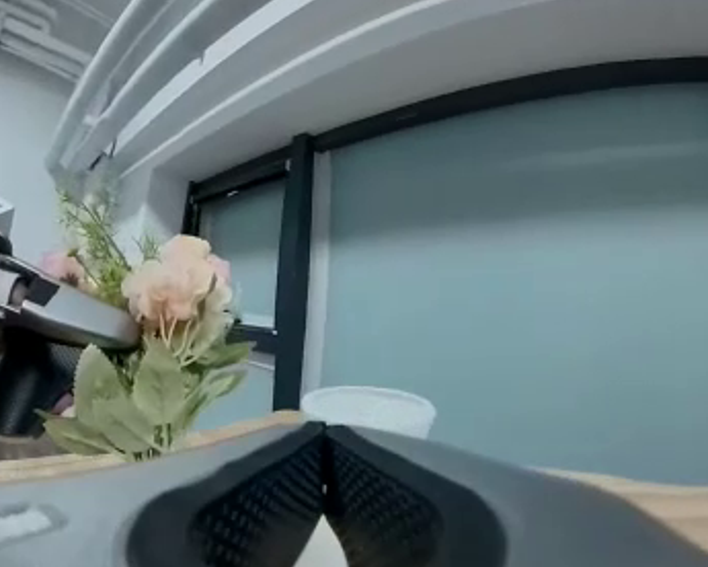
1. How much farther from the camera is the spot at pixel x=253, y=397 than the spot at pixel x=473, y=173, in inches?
around 13.9 inches
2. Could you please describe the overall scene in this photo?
The view looks past a gripper's dark, textured fingers towards a large dark-framed window with pale blue-green panes. A white, round-rimmed object sits just beyond the fingers, and flowers with green leaves stand to the left near another grey and black device. White pipes run along the upper left, close to the ceiling.
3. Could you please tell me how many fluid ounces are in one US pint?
16 US fluid ounces
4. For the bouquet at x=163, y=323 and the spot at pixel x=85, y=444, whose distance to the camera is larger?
the bouquet at x=163, y=323
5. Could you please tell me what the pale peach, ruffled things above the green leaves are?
They are flowers.
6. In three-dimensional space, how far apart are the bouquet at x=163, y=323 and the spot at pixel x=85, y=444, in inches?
around 3.4 inches
